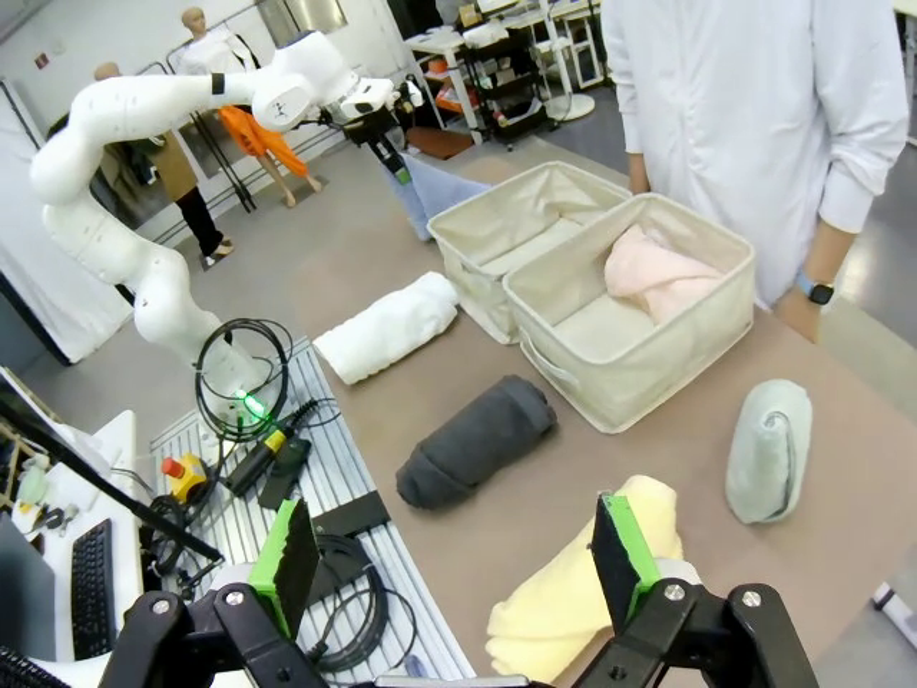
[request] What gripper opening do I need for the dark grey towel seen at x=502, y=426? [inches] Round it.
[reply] About 3 inches
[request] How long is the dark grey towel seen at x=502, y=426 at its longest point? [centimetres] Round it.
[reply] About 21 centimetres
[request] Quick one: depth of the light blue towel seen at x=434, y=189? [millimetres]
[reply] About 981 millimetres
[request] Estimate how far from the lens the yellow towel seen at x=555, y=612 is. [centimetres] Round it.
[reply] About 43 centimetres
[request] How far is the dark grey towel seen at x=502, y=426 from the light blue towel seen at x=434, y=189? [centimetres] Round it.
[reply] About 56 centimetres
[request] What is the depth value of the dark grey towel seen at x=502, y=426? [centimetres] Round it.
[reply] About 62 centimetres
